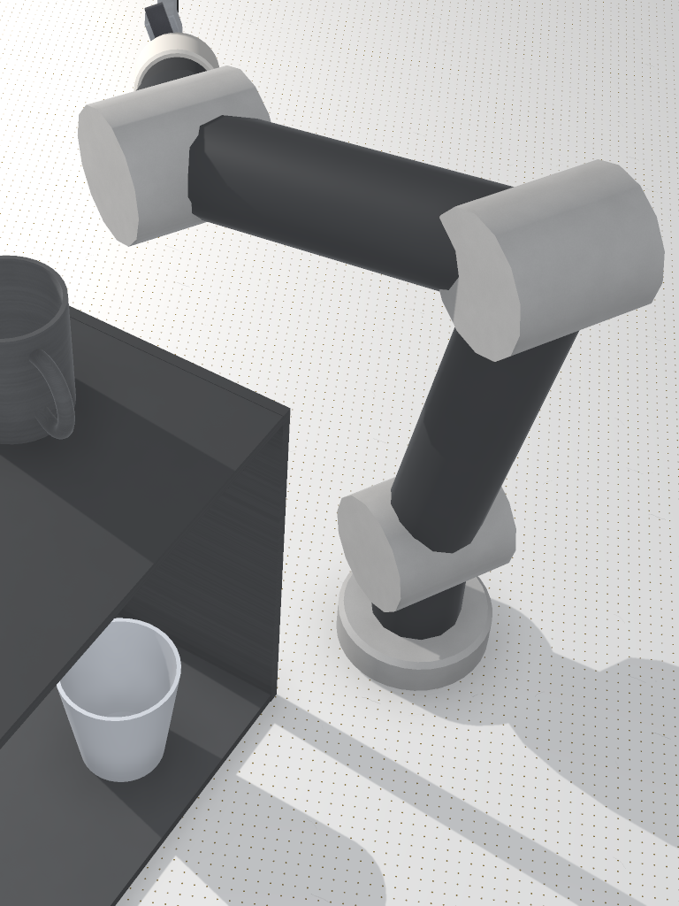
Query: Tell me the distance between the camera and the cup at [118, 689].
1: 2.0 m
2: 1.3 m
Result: 2
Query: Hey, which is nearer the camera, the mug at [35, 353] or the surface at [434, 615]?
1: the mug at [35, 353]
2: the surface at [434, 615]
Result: 1
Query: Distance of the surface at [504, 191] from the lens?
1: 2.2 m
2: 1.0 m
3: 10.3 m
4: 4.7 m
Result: 2
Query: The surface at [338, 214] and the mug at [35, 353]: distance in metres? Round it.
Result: 0.2 m
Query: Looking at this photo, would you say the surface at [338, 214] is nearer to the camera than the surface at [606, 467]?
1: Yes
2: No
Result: 1
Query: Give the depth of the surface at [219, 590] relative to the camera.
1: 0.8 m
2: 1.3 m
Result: 2
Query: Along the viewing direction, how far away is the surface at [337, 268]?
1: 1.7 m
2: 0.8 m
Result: 1
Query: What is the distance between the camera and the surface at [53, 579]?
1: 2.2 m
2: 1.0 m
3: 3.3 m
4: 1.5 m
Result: 2
